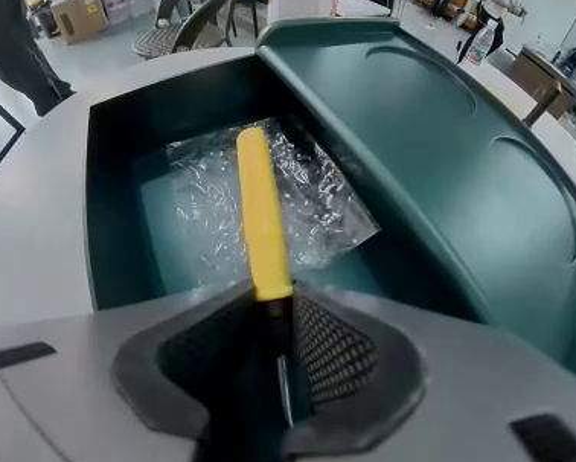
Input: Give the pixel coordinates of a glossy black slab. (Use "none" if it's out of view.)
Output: none
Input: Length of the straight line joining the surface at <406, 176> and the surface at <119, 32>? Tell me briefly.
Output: Best guess: 295.3 cm.
